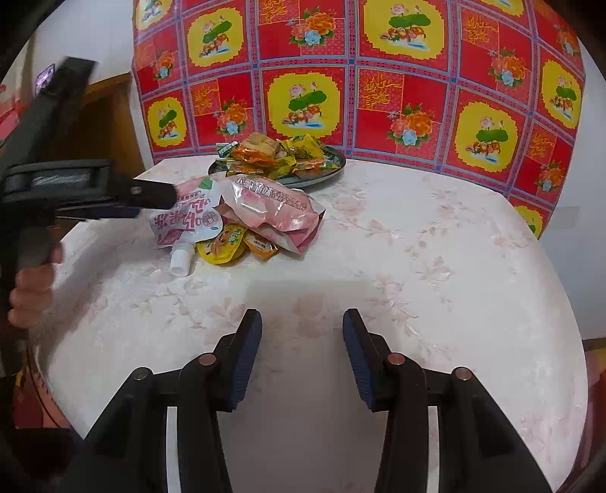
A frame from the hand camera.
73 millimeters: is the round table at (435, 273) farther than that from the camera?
Yes.

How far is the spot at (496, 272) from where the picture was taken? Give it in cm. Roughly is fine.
14 centimeters.

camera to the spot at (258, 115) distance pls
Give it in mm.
328 millimeters.

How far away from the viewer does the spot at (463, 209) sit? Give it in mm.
215 millimeters.

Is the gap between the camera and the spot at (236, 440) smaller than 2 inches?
No.

